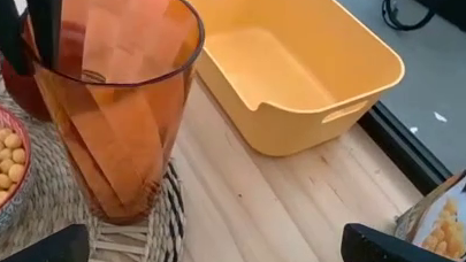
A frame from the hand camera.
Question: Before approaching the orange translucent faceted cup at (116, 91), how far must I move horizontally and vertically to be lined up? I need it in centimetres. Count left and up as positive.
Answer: [+4.1, +3.1]

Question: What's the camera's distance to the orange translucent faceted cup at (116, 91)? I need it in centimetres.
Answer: 16.8

